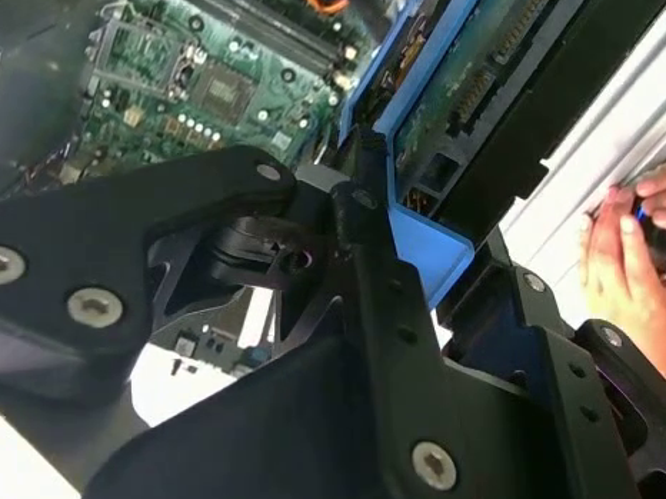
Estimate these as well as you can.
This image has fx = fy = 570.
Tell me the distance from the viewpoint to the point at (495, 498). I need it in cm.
7.1 cm
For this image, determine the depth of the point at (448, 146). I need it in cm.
11.8 cm
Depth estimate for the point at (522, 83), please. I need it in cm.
10.7 cm
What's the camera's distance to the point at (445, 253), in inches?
4.7 in
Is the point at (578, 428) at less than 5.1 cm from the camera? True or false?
False
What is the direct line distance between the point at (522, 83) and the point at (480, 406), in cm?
6.3 cm
